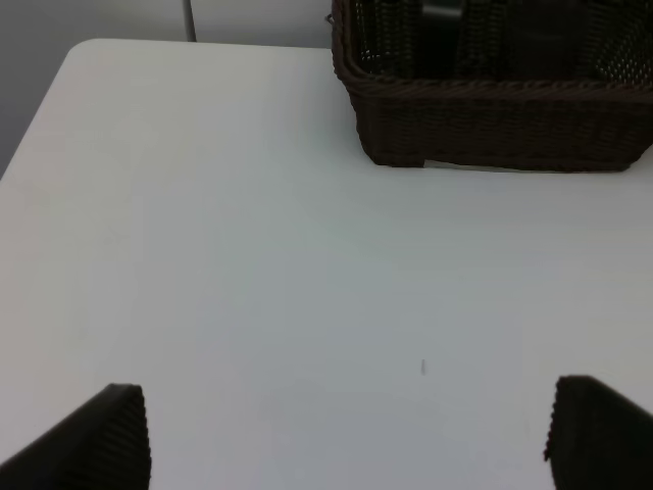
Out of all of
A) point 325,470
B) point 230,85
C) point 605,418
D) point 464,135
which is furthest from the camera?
point 230,85

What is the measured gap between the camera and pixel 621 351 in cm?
43.0

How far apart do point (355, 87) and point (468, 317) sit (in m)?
0.19

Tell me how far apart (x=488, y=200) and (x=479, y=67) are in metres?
0.17

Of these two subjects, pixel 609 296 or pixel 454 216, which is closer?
pixel 609 296

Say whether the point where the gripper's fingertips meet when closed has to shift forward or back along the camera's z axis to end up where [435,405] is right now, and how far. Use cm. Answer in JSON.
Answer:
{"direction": "forward", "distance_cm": 27.7}

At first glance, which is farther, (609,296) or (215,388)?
(609,296)

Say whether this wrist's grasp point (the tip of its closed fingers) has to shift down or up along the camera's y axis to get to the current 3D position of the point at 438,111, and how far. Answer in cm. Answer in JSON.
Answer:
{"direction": "up", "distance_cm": 13.5}

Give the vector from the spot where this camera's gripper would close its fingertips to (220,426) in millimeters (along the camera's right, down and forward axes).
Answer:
(-72, 80, 264)

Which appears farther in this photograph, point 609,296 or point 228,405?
point 609,296

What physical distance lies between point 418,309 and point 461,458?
109mm

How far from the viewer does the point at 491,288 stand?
1.513 feet

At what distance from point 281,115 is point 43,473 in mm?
518

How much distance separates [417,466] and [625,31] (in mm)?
455

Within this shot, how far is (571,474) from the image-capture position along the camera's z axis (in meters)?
0.11

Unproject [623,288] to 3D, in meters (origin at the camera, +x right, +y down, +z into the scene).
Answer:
(0.217, 0.029, 0.465)

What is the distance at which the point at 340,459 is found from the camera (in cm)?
37.7

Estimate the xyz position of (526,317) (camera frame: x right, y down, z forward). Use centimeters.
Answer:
(14.0, 4.9, 44.6)

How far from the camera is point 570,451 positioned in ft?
0.37

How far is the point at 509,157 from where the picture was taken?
522 mm

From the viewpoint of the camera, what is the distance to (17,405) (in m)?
0.39

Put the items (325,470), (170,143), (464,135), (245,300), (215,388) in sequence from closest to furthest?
1. (325,470)
2. (215,388)
3. (245,300)
4. (464,135)
5. (170,143)

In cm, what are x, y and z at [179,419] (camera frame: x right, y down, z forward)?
(-9.6, 10.6, 39.0)

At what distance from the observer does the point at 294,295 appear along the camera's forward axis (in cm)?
45.2

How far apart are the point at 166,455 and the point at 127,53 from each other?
0.43 metres

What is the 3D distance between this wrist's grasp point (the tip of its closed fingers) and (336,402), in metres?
0.28

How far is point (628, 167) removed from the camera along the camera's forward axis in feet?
1.75
